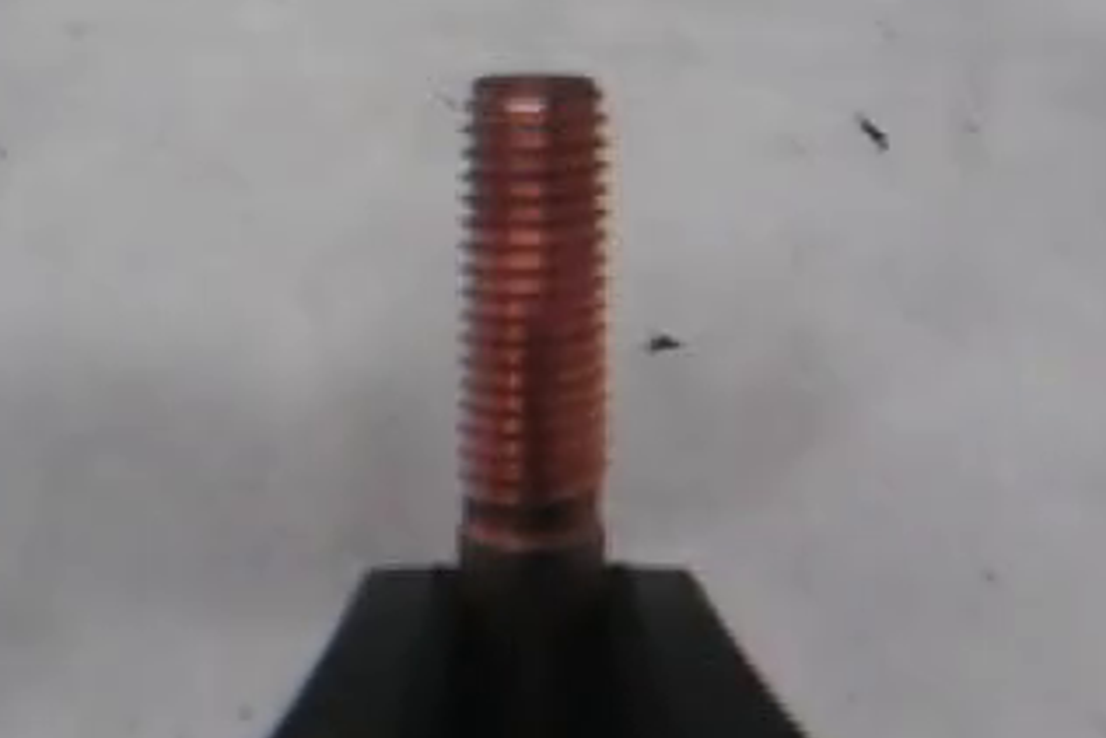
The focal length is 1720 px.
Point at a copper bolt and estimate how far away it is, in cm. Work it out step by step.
Pixel: (537, 124)
Edges: (533, 75), (533, 554)
Size in the image = 554 - 75 = 479 px
Physical size ~ 2.9 cm
Distance = focal length * physical size / size in the image = 1720 * 2.9 / 479 = 10.4 cm
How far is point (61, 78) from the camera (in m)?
0.155
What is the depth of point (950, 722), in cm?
18.4
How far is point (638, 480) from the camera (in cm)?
17.2
